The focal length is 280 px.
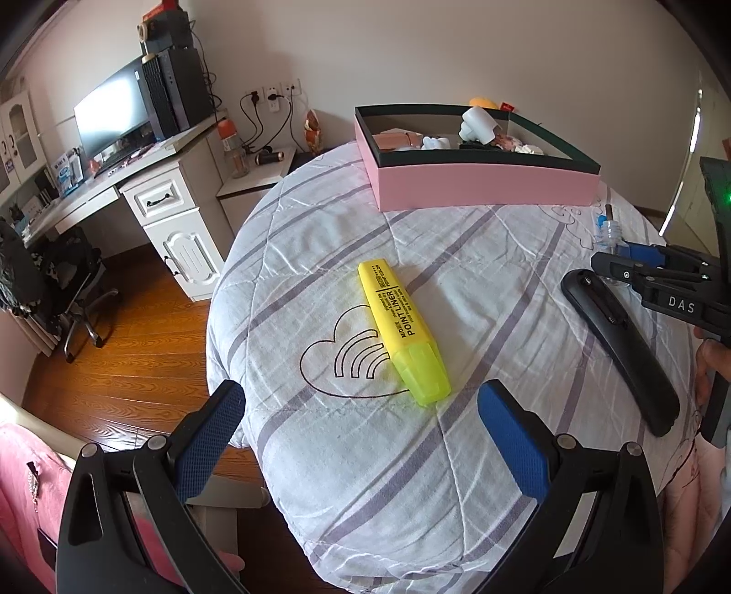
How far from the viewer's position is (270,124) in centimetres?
109.5

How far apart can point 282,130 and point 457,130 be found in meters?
1.050

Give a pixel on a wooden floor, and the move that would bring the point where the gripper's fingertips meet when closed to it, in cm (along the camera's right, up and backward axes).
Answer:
(137,357), offset (-105.3, -23.3, -88.1)

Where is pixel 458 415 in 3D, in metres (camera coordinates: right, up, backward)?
(0.050, -0.058, -0.128)

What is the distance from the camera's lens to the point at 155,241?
905 mm

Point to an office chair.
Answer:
[68, 283]

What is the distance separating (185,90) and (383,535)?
1273 millimetres

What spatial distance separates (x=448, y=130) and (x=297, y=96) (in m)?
0.996

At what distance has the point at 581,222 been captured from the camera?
0.758 ft

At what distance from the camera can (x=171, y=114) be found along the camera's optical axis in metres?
0.707

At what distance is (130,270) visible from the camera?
1.456 m

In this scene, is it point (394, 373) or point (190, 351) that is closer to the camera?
point (394, 373)

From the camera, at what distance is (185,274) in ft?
3.484

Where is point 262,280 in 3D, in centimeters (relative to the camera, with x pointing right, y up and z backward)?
(-7.2, 1.5, -20.3)

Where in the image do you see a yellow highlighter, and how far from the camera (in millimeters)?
(401,336), 147 millimeters

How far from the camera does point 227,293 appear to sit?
201 mm

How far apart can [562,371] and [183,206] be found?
1080 mm

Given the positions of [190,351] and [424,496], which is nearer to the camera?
[424,496]

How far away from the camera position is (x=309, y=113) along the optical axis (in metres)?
1.036

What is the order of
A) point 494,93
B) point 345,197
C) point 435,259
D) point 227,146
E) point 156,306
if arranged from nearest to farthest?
point 435,259, point 345,197, point 227,146, point 494,93, point 156,306
